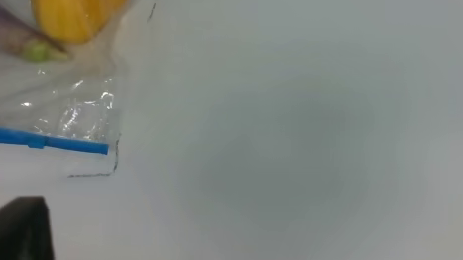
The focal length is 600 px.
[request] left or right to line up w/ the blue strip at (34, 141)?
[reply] left
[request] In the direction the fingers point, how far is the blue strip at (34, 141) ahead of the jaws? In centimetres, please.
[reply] 29.5
